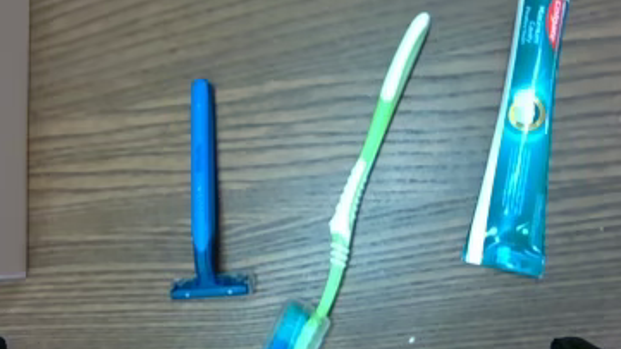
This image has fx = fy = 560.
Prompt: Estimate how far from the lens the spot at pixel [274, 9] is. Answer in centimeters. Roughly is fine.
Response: 30cm.

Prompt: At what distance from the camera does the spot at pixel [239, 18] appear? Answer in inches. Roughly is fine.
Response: 12in.

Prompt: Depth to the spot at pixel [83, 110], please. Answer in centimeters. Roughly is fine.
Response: 31cm.

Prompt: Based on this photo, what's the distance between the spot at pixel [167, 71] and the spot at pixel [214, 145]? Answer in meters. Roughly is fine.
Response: 0.06m.

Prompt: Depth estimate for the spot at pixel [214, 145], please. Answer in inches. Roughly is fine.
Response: 11in.

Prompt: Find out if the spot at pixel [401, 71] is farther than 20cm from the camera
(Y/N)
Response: Y.

